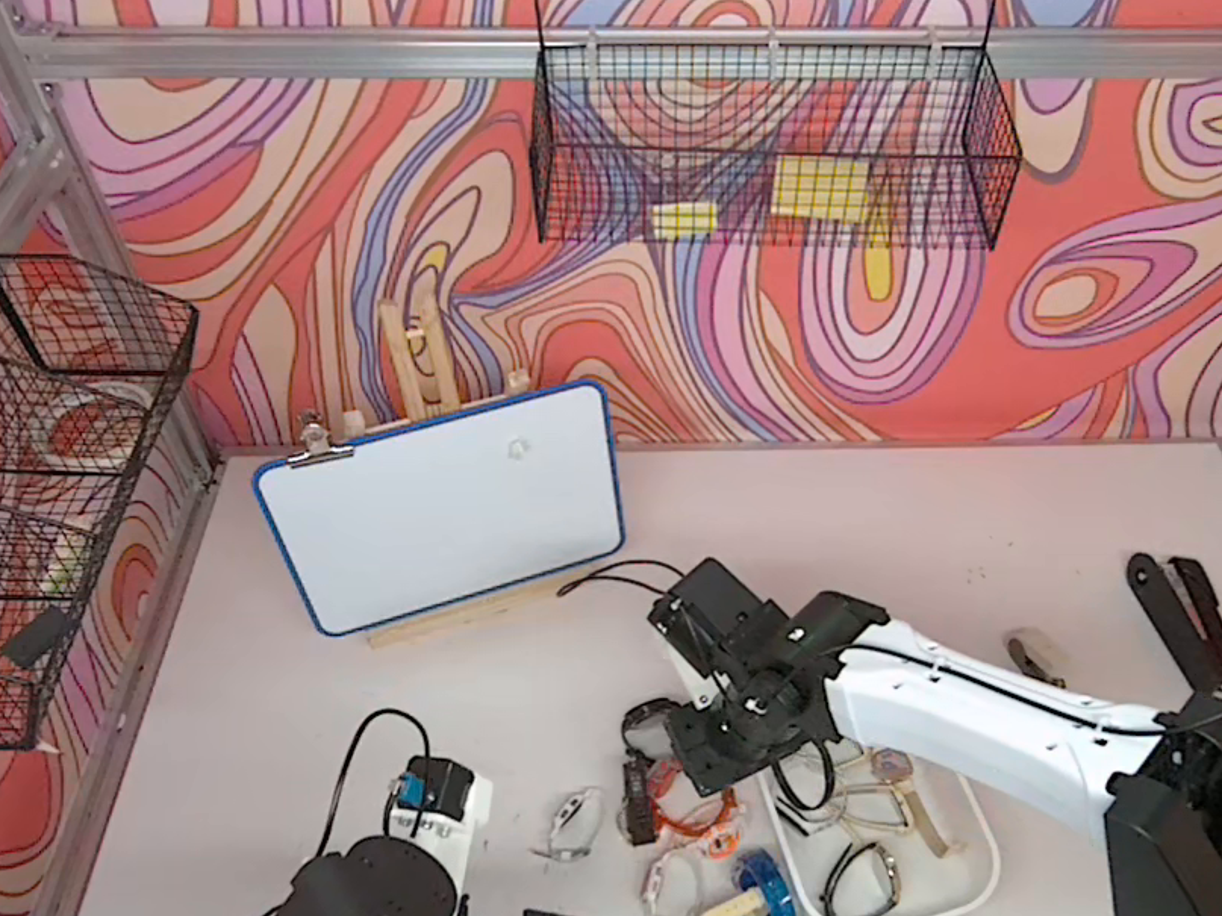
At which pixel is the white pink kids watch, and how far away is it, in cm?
(667, 889), 90.5 cm
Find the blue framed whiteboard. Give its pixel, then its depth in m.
(438, 512), 0.912 m
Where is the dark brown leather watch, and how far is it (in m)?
(638, 801), 0.906 m
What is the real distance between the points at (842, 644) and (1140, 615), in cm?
57.0
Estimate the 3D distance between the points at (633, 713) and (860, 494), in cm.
43.3
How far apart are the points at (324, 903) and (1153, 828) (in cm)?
36.6
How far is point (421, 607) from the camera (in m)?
1.043
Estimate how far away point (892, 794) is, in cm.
93.5
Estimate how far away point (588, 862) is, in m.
0.928
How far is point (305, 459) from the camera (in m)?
0.886
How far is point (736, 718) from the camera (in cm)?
75.0
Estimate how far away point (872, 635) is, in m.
0.647
